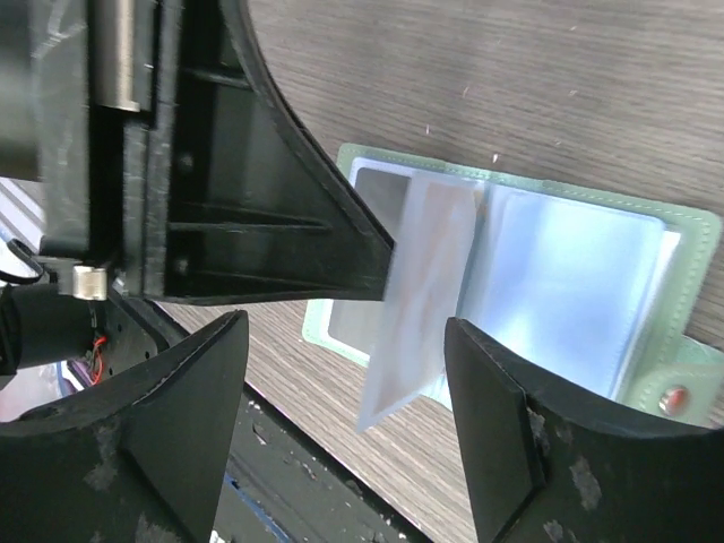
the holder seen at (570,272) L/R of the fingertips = right
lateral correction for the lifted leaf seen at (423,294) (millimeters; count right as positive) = 29
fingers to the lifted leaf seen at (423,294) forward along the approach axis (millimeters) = 25
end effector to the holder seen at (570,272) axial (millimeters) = 32
